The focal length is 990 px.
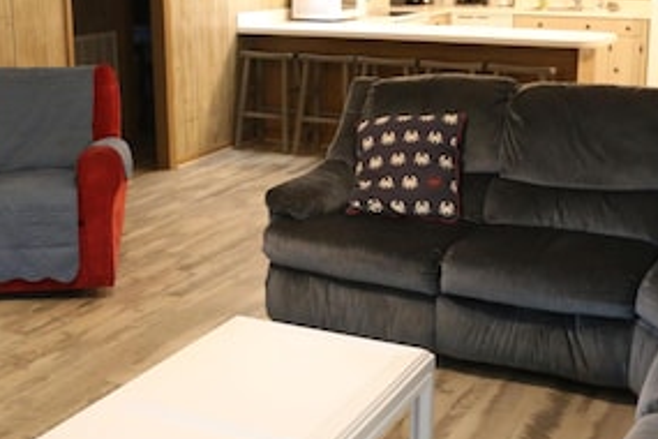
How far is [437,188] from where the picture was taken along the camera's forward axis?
380cm

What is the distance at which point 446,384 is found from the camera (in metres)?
3.45

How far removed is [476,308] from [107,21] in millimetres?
4878

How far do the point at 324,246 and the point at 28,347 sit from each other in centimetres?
120

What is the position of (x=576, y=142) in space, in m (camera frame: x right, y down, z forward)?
(0.93, -0.29, 3.76)

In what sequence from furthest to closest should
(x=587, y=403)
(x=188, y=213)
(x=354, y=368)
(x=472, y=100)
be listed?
(x=188, y=213) → (x=472, y=100) → (x=587, y=403) → (x=354, y=368)

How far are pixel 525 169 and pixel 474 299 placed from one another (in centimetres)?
66

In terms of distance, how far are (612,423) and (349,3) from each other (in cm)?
528

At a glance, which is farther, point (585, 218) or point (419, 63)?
point (419, 63)

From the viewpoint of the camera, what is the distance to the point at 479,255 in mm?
3399

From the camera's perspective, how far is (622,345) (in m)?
3.21

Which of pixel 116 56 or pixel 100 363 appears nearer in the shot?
pixel 100 363

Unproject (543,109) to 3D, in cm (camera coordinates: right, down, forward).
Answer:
(83, -43, 384)

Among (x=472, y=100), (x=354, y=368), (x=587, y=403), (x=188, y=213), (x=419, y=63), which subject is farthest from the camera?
(x=419, y=63)

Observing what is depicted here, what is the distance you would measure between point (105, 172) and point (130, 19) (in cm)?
371

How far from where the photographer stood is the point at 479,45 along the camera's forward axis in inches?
258

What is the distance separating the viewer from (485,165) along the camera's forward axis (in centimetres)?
391

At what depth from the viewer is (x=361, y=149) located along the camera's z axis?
157 inches

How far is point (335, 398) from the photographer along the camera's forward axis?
7.87ft

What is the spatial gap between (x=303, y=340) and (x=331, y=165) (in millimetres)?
1468

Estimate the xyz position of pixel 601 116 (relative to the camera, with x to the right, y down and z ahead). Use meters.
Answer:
(1.03, -0.39, 3.75)

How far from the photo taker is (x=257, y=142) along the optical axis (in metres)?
7.56

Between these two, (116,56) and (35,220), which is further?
(116,56)
